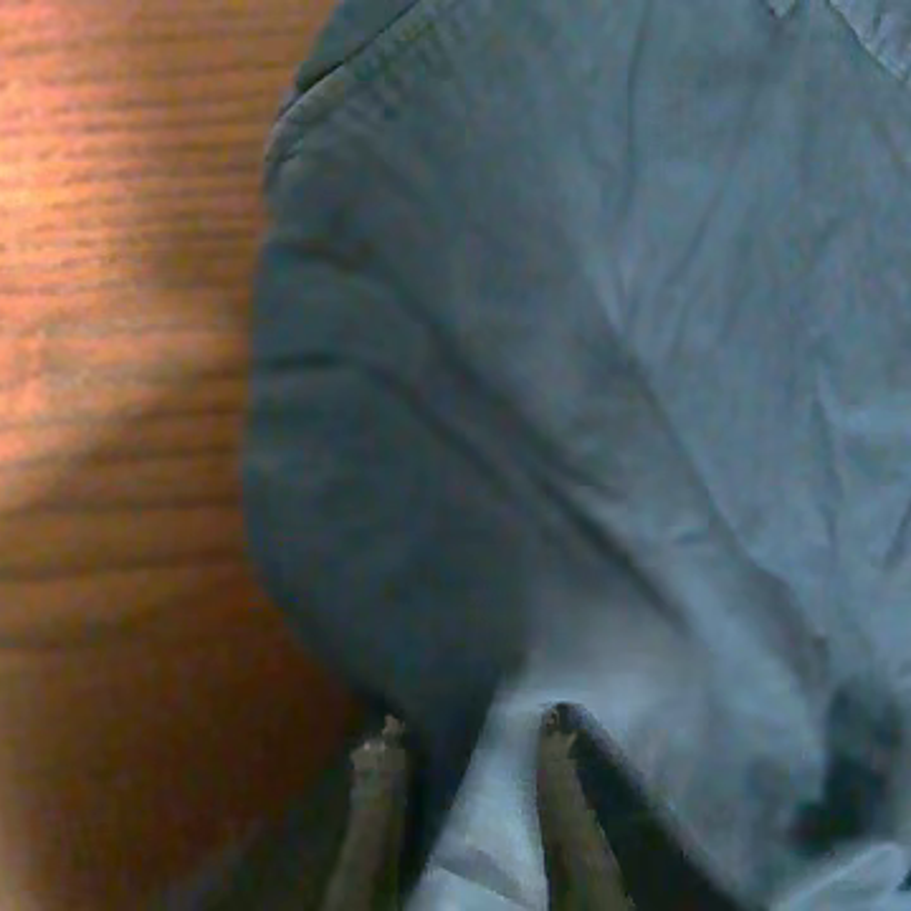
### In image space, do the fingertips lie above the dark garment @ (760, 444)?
no

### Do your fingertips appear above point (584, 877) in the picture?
yes

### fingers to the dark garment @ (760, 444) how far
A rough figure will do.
0.16 metres

